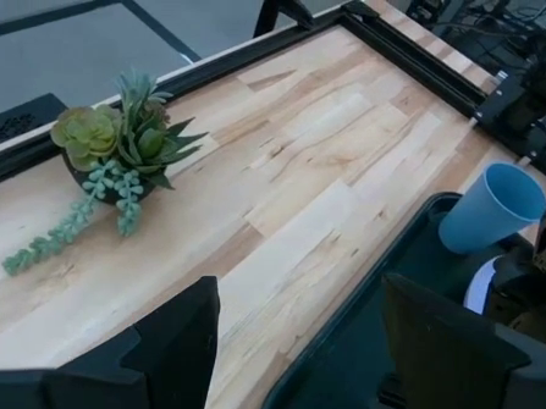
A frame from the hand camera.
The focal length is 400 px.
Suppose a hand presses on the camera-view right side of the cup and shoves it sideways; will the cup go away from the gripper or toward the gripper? toward the gripper
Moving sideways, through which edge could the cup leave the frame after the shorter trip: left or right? right
